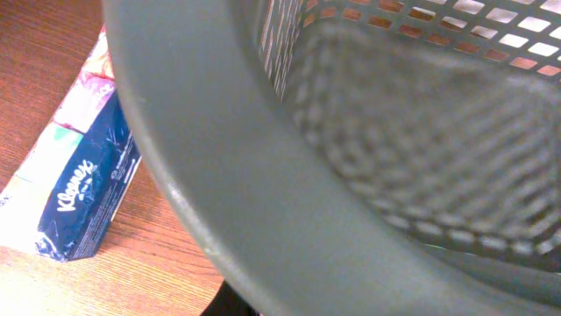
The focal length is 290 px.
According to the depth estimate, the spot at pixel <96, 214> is 0.26 metres from the camera.
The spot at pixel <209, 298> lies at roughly 0.28 metres from the camera.
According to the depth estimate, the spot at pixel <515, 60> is 0.34 metres from the camera.
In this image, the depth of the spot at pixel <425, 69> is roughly 0.34 metres.
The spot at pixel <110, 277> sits 0.28 metres from the camera.
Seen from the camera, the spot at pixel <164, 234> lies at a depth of 0.29 metres.
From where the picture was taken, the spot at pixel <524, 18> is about 0.30 metres away.
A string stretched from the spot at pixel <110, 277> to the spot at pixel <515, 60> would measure 0.52 metres.
